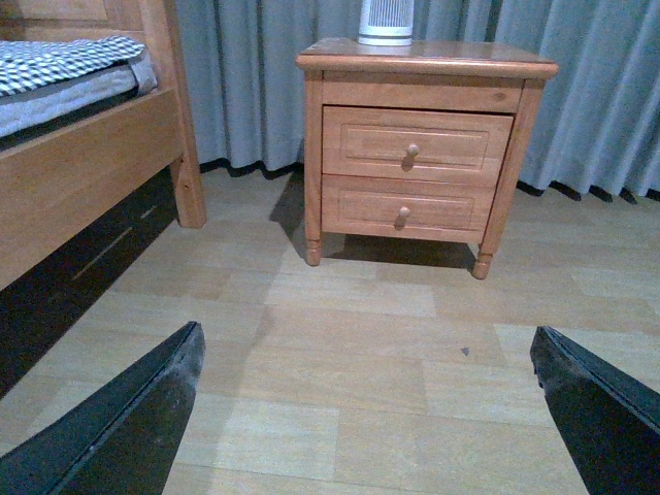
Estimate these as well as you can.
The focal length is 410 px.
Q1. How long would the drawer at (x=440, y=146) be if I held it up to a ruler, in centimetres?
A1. about 36.0 centimetres

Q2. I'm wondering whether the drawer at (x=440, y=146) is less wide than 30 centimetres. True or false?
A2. true

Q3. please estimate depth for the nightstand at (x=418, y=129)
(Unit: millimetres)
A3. about 808 millimetres

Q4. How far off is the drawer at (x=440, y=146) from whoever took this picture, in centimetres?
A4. about 82.0 centimetres

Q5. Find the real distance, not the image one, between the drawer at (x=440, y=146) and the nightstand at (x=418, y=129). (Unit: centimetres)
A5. about 5.8 centimetres

